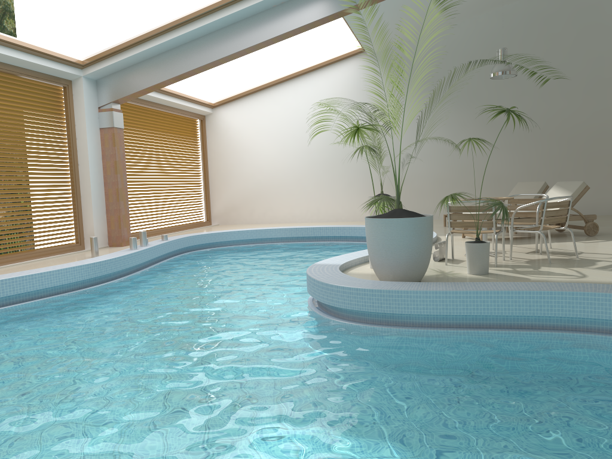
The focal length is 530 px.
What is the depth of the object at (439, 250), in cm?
649.4
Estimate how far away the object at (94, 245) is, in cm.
837.3
